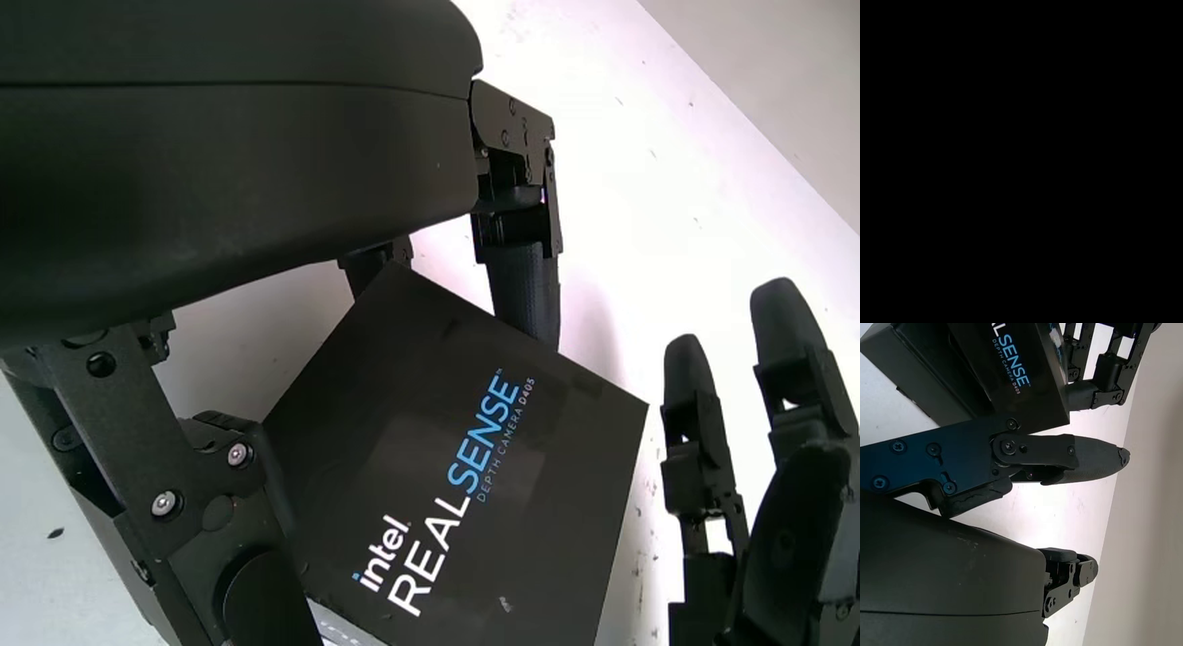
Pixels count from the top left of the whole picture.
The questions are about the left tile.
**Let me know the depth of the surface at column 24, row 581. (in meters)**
Roughly 0.141 meters from the viewpoint.

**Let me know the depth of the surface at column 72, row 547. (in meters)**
Roughly 0.148 meters from the viewpoint.

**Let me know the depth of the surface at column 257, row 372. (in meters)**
Roughly 0.196 meters from the viewpoint.

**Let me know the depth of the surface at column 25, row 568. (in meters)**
Roughly 0.142 meters from the viewpoint.

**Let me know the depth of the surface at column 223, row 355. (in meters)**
Roughly 0.192 meters from the viewpoint.

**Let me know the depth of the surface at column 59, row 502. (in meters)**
Roughly 0.151 meters from the viewpoint.

